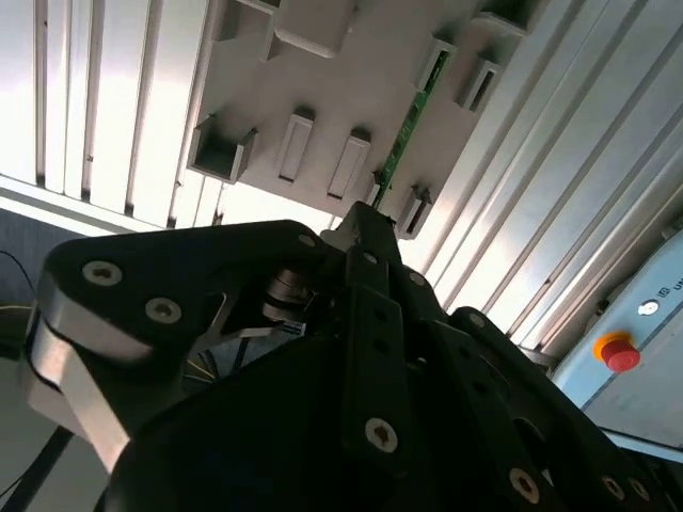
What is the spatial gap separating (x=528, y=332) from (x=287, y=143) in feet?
1.032

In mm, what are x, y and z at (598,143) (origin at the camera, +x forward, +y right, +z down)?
(338, 209, -88)

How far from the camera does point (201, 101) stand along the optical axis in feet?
1.080

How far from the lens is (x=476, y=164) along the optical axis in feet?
1.156

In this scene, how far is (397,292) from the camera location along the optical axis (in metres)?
0.124

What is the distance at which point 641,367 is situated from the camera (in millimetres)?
412

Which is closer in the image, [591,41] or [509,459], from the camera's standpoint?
[509,459]

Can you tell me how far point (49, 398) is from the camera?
3.25 inches

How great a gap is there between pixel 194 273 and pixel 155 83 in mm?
302

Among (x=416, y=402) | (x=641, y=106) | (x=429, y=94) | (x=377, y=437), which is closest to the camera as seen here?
(x=377, y=437)

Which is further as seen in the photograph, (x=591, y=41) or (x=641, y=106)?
(x=641, y=106)

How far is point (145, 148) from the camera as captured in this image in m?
0.358

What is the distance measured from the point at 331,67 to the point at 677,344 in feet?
1.330

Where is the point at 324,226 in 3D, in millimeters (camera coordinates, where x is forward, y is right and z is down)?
(389, -14, -24)

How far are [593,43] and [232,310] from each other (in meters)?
0.333

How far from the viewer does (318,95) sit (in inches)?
12.67

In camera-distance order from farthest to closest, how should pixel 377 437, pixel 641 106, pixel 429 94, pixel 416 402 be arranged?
pixel 641 106 > pixel 429 94 > pixel 416 402 > pixel 377 437

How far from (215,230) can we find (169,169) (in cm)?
29.7

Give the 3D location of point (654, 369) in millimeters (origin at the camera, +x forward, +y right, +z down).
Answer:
(415, 313, 116)

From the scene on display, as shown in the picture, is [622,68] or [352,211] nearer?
[352,211]

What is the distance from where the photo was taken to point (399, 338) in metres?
0.092

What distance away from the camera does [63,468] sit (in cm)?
140.8
